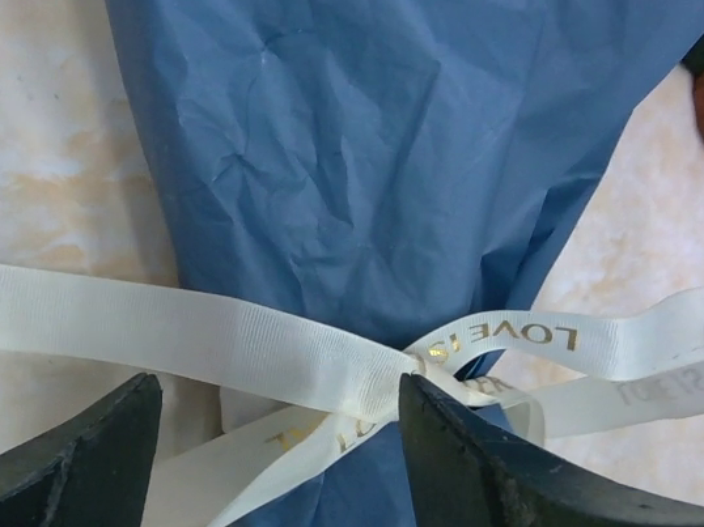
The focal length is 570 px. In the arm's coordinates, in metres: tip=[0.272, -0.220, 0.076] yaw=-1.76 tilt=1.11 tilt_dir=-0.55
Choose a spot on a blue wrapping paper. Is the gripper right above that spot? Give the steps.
Blue wrapping paper: at (380, 134)
Going straight down, the gripper lands at: (250, 383)
Gap right in the image ≈ 0.028 m
Gap up in the image ≈ 0.072 m
Image right, in the arm's axes = (cos(yaw), sin(yaw)) = (cos(-1.76), sin(-1.76)) = (-0.188, -0.982)
Image up, in the arm's axes = (-sin(yaw), cos(yaw)) = (0.982, -0.188)
Move = gap right × image right + gap up × image up = 0.028 × (-0.188, -0.982) + 0.072 × (0.982, -0.188) = (0.065, -0.041) m
Target = tip + move = (0.272, -0.220) + (0.065, -0.041) = (0.337, -0.261) m
Length of the move = √(0.065² + (-0.041)²) = 0.077 m
Lined up (within 0.02 m)? 0.077 ≥ 0.02, so no
